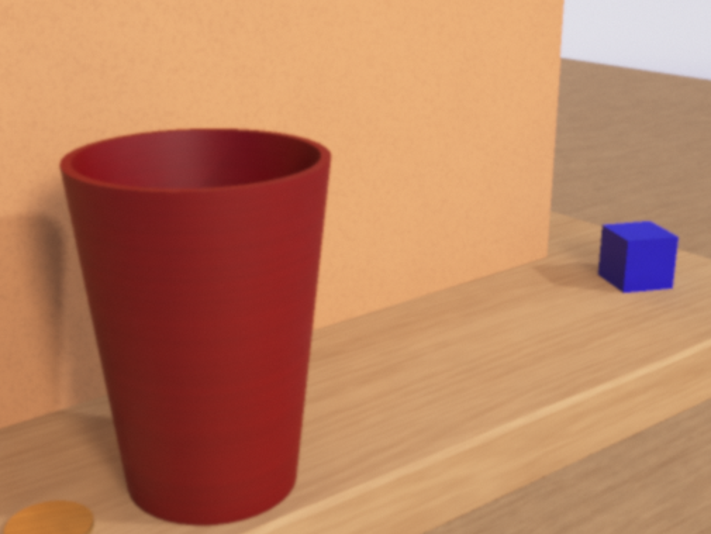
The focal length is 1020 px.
Between the cup at 202,309 and the block at 638,257, the object deeper in the scene is the block.
Point 276,288 has a depth from the camera of 28.3 centimetres.
Out of point 455,107 and point 313,13, closest to the camera is point 313,13.
